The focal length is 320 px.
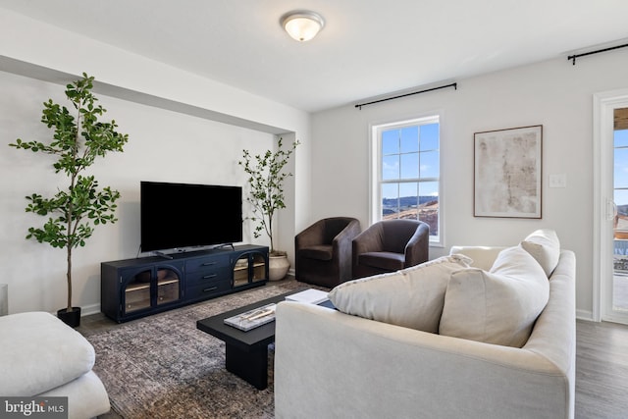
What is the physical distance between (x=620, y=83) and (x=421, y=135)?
6.18 ft

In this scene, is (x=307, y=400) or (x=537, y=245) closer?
(x=307, y=400)

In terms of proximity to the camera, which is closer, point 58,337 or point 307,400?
point 307,400

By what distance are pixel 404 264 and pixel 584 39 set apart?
2.58 m

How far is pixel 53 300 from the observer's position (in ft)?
9.70

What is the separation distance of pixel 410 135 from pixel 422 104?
1.40ft

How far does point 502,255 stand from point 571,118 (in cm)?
252

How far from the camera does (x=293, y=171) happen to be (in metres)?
4.89

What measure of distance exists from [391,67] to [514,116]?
1.41 metres

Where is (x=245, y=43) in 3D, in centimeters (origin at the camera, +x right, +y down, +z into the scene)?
(-62, -150, 291)

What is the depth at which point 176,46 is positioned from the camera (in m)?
2.95

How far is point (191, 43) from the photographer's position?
2900mm

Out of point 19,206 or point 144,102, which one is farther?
point 144,102

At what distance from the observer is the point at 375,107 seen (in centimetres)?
443

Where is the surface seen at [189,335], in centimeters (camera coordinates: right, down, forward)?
(-102, 103, 263)

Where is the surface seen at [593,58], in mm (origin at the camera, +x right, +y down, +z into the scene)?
(2611, -1414, 3006)

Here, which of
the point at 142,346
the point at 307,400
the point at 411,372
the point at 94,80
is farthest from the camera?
the point at 94,80

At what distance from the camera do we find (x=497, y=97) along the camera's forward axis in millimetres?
3494

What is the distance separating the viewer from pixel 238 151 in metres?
4.50

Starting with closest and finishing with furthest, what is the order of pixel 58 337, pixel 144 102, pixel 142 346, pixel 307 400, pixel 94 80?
pixel 307 400 → pixel 58 337 → pixel 142 346 → pixel 94 80 → pixel 144 102

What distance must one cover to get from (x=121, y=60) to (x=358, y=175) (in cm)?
306

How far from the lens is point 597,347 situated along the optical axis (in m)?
2.43

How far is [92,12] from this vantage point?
2.43 metres
